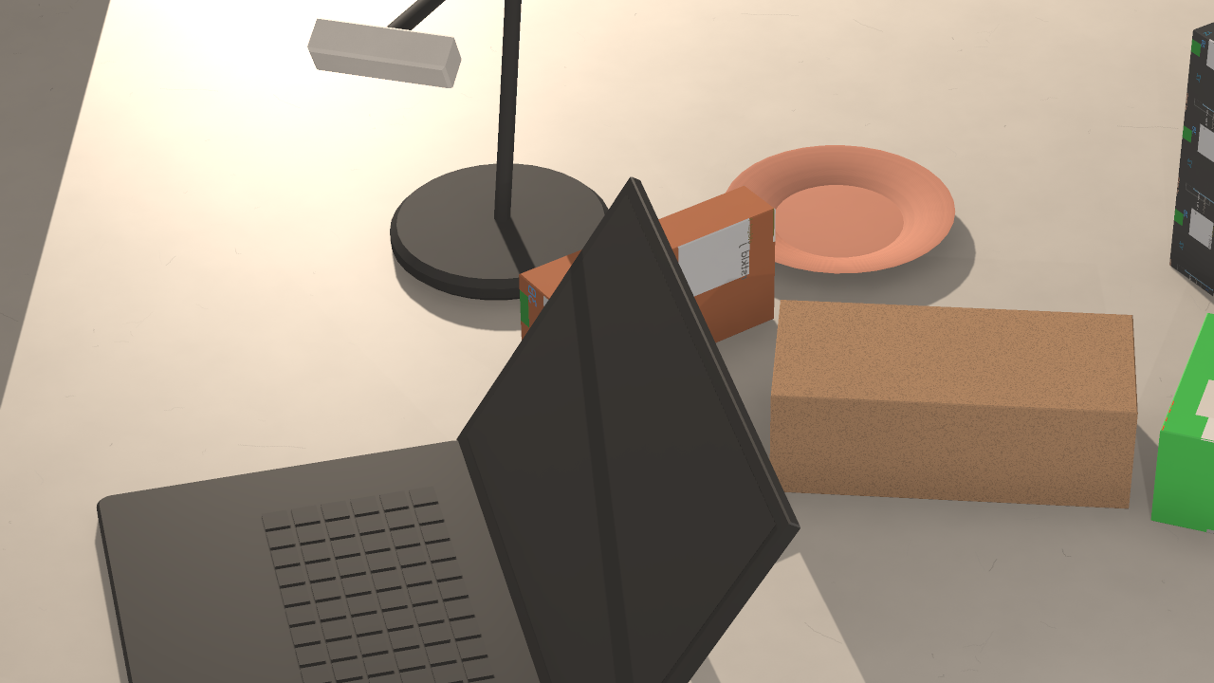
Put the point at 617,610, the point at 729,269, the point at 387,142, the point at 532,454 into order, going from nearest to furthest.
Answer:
the point at 617,610, the point at 532,454, the point at 729,269, the point at 387,142

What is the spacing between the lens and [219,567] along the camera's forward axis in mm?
2045

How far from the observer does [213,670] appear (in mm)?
1968

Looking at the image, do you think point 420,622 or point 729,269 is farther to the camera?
point 729,269

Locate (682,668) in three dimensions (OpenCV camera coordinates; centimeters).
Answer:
(4.2, 18.1, 182.5)

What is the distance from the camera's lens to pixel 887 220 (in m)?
2.360

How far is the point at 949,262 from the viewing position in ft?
7.623

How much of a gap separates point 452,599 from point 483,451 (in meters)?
0.129

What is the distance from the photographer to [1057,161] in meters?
2.427

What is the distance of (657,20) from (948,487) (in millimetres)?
637

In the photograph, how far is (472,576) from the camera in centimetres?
203.4

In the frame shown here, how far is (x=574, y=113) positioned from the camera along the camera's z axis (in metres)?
2.493

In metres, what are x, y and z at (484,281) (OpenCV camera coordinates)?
(-0.085, -0.042, 2.285)

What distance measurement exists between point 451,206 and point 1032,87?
1.547 feet

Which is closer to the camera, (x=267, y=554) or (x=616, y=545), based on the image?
(x=616, y=545)

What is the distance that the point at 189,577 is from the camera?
2.038 meters

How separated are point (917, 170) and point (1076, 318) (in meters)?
0.293
